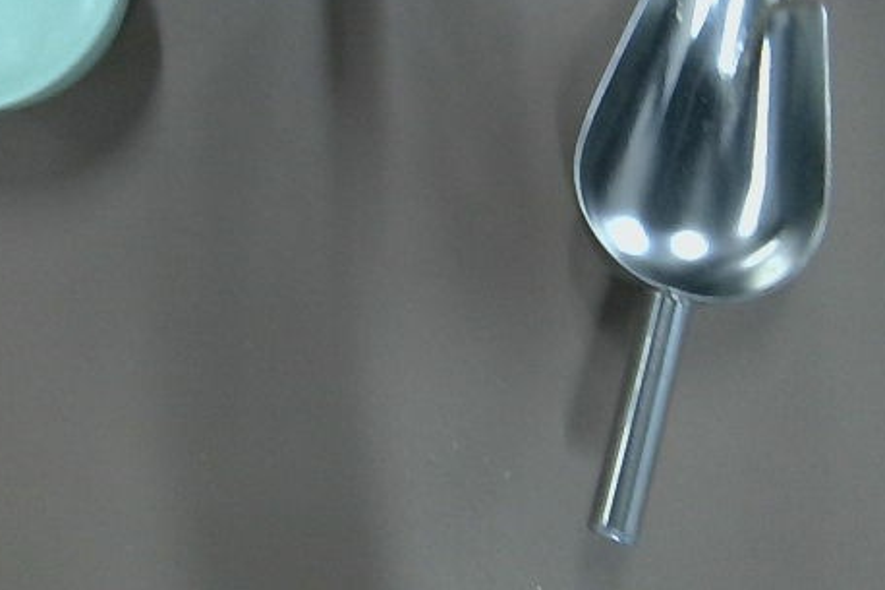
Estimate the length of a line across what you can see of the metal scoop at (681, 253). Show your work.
Actual size ≈ 7.5 cm
Endpoints: (609, 253), (812, 253)
Apparent size = 812 − 609 = 203 px
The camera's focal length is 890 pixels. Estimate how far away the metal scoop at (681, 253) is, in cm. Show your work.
Depth = focal length × actual size / apparent size = 890 × 7.5 / 203 = 32.9 cm
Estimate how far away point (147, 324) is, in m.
0.406
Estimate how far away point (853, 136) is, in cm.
38.0
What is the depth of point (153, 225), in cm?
40.8
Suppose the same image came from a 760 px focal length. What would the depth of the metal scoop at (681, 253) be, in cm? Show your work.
Depth = focal length × actual size / apparent size = 760 × 7.5 / 203 = 28.1 cm
